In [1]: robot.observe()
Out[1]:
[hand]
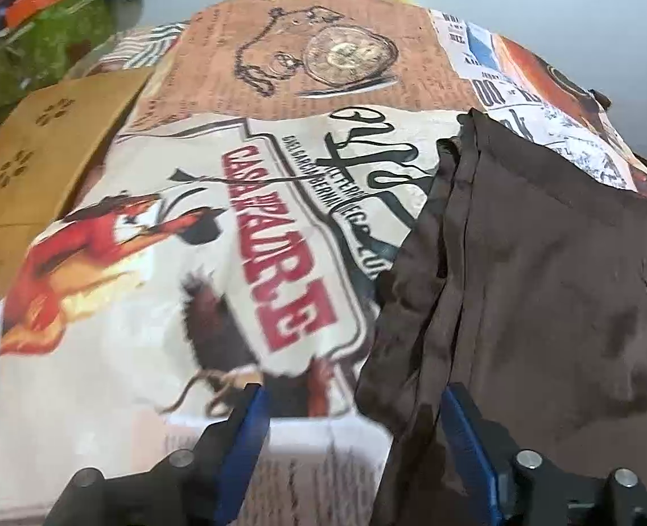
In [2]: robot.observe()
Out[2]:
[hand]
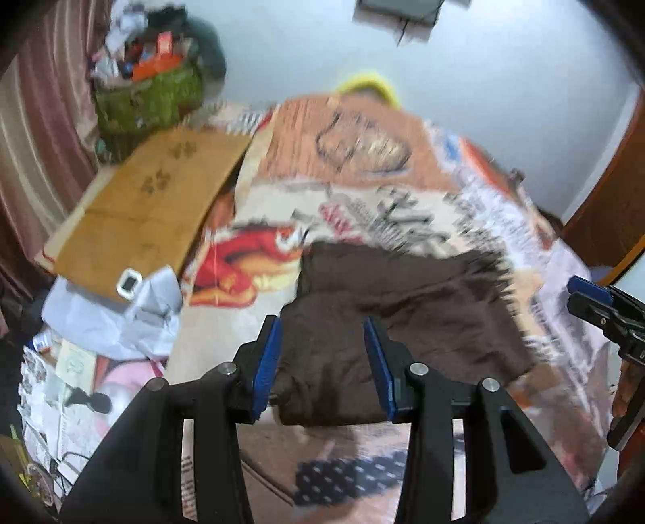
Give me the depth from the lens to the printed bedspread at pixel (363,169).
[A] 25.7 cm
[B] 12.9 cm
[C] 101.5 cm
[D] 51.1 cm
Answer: [D] 51.1 cm
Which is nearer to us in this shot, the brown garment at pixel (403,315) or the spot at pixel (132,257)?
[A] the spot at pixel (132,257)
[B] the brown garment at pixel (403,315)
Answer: [B] the brown garment at pixel (403,315)
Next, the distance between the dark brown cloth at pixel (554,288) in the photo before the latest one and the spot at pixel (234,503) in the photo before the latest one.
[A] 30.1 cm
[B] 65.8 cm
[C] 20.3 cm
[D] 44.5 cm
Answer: [C] 20.3 cm
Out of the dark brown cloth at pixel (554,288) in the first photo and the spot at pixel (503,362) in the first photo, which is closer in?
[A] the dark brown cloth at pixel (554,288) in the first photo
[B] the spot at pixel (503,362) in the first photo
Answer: [B] the spot at pixel (503,362) in the first photo
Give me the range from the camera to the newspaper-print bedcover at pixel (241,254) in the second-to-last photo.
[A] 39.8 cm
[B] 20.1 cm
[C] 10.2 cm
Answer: [B] 20.1 cm
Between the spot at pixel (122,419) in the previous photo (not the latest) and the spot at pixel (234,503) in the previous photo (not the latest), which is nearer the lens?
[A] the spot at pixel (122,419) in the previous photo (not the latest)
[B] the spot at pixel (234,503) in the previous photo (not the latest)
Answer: [B] the spot at pixel (234,503) in the previous photo (not the latest)
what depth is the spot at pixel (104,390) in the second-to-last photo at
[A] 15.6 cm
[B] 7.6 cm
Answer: [A] 15.6 cm
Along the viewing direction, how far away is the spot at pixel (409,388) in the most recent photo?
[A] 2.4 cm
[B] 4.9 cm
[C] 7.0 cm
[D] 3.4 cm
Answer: [C] 7.0 cm
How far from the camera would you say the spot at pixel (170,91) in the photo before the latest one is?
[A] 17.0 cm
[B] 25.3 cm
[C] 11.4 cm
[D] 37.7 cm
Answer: [D] 37.7 cm
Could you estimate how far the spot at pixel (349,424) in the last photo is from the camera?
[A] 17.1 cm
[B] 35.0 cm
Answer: [A] 17.1 cm
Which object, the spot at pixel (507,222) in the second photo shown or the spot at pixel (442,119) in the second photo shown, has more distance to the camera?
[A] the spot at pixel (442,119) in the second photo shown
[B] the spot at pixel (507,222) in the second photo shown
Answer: [A] the spot at pixel (442,119) in the second photo shown
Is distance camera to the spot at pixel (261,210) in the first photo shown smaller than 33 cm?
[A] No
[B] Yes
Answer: [B] Yes
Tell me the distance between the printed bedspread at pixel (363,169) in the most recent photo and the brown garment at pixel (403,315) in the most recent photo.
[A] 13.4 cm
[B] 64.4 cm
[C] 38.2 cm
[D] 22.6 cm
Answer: [C] 38.2 cm
